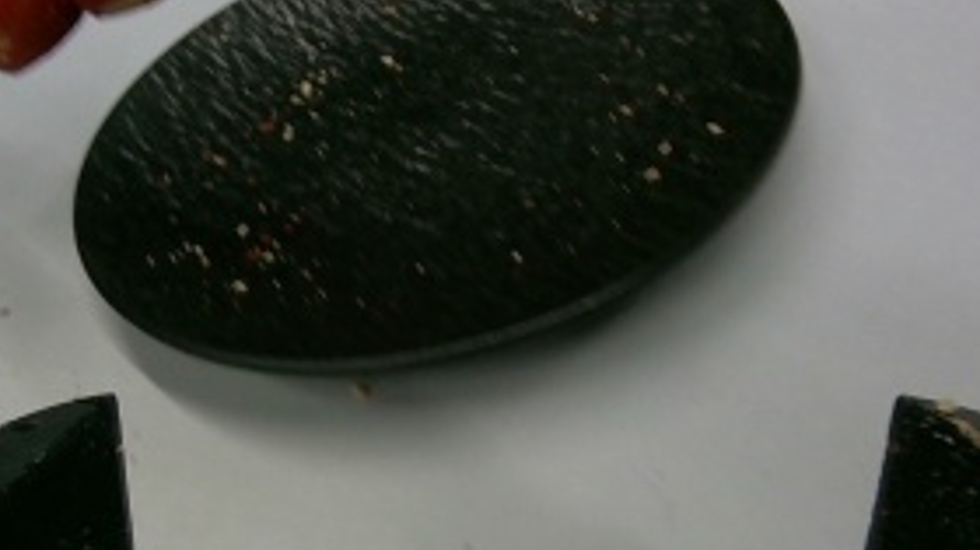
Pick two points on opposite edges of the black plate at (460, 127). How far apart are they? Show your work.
Actual size ≈ 19.9 cm
Opposite edges: (77, 241), (796, 45)
Apparent size = √((796 − 77)² + (241 − 45)²) = 745 px
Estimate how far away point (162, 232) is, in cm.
21.6
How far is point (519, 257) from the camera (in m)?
0.18
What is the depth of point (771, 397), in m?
0.16
